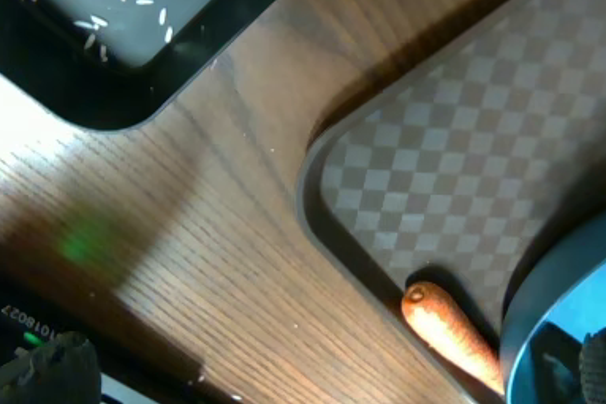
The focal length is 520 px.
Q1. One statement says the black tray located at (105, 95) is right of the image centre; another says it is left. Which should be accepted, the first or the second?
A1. The second.

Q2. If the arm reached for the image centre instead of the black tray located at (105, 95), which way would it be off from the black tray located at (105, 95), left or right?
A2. Right.

